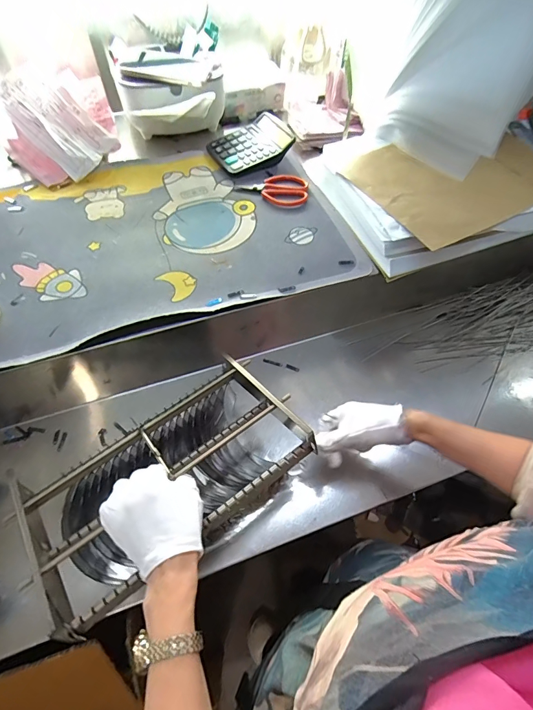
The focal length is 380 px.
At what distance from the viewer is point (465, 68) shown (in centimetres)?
86.8

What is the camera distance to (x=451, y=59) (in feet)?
2.762

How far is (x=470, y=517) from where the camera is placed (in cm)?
98.6

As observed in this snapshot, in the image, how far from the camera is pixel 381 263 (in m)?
0.601

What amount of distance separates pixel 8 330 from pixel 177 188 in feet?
1.188

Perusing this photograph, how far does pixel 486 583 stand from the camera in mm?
185

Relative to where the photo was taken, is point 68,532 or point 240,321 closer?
point 68,532

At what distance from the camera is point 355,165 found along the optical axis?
0.656m

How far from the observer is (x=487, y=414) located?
67.4cm

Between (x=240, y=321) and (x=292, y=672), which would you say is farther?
(x=240, y=321)

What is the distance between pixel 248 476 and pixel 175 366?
0.735 ft

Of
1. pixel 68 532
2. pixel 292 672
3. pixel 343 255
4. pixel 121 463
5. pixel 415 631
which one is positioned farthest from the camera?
pixel 343 255

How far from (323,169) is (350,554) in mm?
678

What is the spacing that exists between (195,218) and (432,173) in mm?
418

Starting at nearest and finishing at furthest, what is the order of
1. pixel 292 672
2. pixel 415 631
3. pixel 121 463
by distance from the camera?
pixel 415 631
pixel 292 672
pixel 121 463

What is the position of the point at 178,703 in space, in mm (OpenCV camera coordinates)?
(-65, 258, 283)

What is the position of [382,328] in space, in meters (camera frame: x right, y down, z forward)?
(0.219, -0.051, 0.723)

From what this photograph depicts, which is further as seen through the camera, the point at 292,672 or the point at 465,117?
the point at 465,117

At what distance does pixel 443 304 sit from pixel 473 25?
1.791 feet

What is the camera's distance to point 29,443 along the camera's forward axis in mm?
588

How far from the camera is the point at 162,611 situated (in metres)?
0.320

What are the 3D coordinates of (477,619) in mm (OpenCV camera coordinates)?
(92, 115, 167)

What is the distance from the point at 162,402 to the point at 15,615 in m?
0.333
